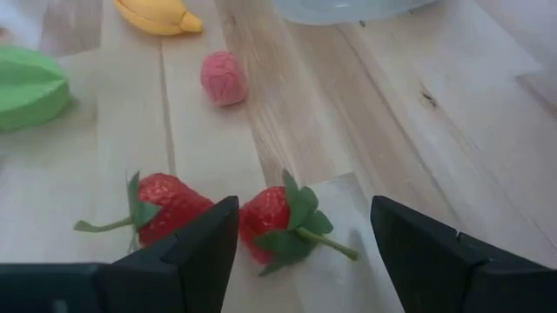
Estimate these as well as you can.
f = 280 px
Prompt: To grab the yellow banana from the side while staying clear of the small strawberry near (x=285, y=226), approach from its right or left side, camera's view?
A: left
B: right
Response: A

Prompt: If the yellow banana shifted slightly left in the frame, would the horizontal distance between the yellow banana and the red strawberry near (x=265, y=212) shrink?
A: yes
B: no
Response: B

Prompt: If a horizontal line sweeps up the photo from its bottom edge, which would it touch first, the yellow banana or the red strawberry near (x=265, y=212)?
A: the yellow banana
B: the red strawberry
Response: B

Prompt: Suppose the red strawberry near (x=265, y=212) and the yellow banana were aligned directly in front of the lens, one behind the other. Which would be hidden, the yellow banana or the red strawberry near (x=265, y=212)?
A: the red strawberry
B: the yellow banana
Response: B

